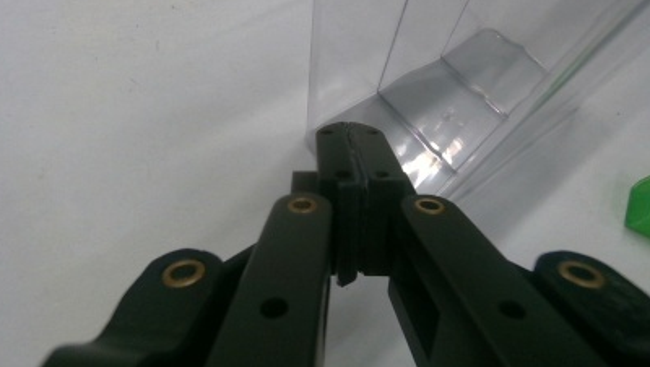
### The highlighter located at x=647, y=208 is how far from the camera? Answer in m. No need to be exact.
~0.13 m

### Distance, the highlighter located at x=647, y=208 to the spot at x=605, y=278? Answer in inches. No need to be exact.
~4 in

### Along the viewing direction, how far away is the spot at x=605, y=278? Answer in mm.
~62 mm

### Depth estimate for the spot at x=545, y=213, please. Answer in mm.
~141 mm

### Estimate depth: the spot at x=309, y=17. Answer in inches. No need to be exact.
~7 in

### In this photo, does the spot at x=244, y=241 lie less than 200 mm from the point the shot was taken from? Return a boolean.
true

